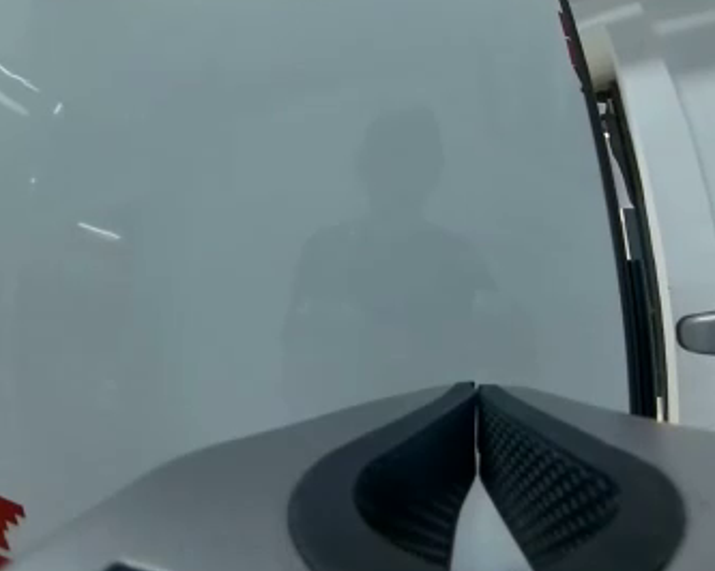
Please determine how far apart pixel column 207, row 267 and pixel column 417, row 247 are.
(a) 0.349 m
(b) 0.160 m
b
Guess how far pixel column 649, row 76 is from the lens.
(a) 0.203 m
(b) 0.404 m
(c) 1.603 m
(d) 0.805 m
b
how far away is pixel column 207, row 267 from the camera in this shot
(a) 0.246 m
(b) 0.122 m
a
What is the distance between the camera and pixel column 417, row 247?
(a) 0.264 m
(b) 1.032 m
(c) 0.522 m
a
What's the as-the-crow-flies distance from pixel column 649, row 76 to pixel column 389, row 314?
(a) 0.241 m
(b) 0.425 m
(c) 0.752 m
c
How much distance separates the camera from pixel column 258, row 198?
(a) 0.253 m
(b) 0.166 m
a
